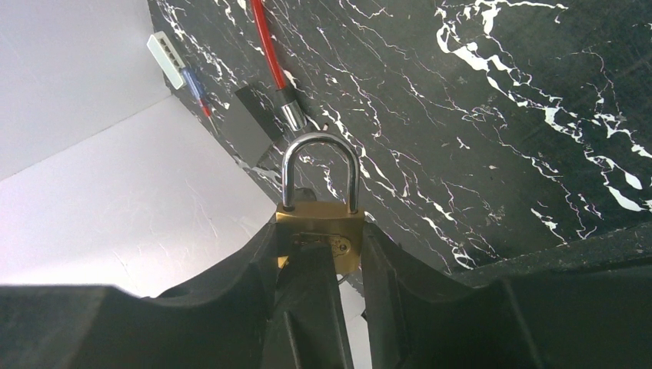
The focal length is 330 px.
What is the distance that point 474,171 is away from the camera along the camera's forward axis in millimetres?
328

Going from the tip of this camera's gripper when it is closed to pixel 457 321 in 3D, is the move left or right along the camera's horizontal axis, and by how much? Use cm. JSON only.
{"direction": "right", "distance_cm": 2.6}

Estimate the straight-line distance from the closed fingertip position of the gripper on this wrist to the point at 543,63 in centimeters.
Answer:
20.9

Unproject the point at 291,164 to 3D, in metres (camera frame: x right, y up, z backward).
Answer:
(-0.015, 0.010, -0.143)

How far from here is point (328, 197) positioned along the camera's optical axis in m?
0.574

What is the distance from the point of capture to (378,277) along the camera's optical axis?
0.307 feet

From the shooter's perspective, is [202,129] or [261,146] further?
[202,129]

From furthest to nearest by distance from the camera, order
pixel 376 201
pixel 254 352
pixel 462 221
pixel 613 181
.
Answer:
pixel 376 201 > pixel 462 221 > pixel 613 181 > pixel 254 352

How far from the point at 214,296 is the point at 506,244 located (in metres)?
0.362

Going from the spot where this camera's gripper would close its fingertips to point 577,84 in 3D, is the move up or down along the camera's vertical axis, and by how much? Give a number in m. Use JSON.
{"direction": "up", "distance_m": 0.088}

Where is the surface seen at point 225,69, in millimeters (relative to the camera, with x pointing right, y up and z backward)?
(-171, 200, -562)

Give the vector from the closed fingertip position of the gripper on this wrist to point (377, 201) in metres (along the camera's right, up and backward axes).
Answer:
(0.081, -0.001, -0.328)

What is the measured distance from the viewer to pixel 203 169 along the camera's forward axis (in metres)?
0.821

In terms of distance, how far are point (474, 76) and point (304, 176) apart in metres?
0.368

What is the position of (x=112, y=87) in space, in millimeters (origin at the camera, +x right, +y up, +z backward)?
(-464, 218, -716)

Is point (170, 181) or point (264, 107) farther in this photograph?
point (170, 181)

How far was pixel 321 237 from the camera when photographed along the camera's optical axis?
0.141 metres

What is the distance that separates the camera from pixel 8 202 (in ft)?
2.233

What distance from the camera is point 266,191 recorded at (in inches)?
30.51

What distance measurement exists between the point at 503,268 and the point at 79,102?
32.36 inches

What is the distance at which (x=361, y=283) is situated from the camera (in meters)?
0.710

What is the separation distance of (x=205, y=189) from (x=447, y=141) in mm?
630

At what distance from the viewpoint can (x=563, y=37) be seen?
0.215 meters

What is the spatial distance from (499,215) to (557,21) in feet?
0.615

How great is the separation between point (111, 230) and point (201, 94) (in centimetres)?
35.2

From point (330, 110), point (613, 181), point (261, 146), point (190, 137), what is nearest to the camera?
point (613, 181)

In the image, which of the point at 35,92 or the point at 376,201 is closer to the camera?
the point at 376,201
